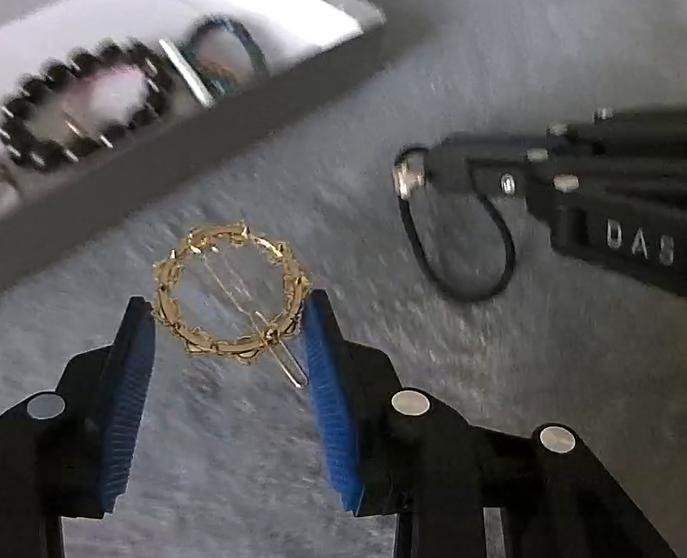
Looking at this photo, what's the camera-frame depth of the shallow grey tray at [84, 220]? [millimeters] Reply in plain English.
Close to 155 mm.
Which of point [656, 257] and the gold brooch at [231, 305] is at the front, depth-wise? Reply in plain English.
Point [656, 257], it seems.
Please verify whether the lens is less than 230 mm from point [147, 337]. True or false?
True.
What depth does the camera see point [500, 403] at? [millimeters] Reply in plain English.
160 mm, roughly.
